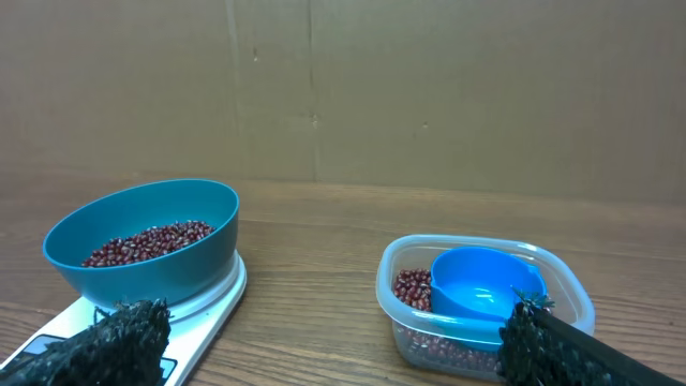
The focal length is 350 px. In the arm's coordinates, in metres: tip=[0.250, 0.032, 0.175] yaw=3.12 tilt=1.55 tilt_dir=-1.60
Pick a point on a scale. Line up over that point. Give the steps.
Scale: at (183, 315)
Going straight down, the gripper lands: below the image
Offset right in the image ≈ -0.142 m
Offset up in the image ≈ 0.160 m
Image right, in the arm's axes = (cos(yaw), sin(yaw)) = (cos(3.12), sin(3.12)) = (-1.000, 0.022)
Image up, in the arm's axes = (-sin(yaw), cos(yaw)) = (-0.022, -1.000)
Move = offset right × image right + offset up × image up = -0.142 × (-1.000, 0.022) + 0.160 × (-0.022, -1.000) = (0.138, -0.163) m
Goal = tip + move = (0.250, 0.032) + (0.138, -0.163) = (0.388, -0.131) m
Length of the move = √(0.138² + (-0.163)²) = 0.214 m
Already lined up (within 0.02 m)? 0.214 ≥ 0.02, so no
